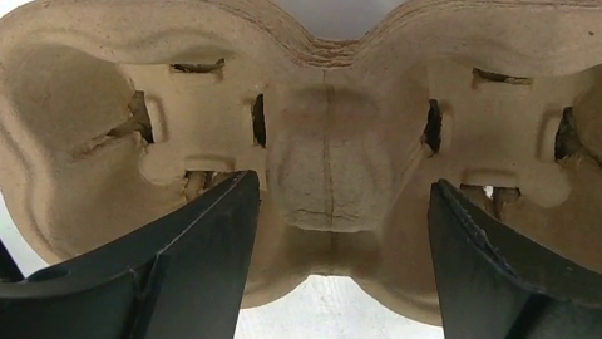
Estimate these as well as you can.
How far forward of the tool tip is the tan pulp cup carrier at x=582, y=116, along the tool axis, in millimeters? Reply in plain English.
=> In the gripper's forward direction, the gap from the tips to the tan pulp cup carrier at x=582, y=116 measures 23 millimeters.
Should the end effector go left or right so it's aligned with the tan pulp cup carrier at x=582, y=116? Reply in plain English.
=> Relative to my fingers, the tan pulp cup carrier at x=582, y=116 is on my right.
